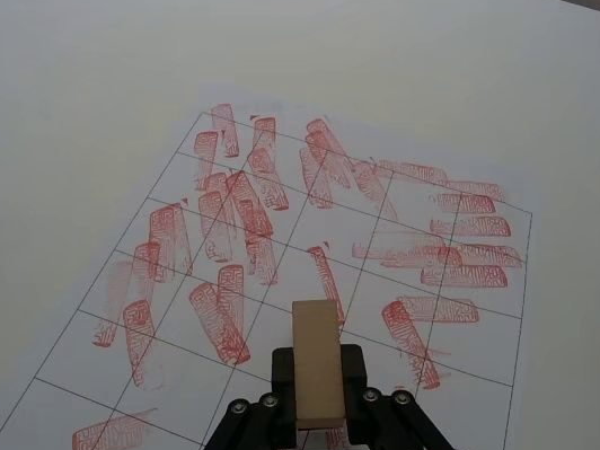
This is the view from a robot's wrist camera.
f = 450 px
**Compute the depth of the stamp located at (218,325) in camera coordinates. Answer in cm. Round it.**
Approximately 21cm

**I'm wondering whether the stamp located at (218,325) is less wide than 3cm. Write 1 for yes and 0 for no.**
1

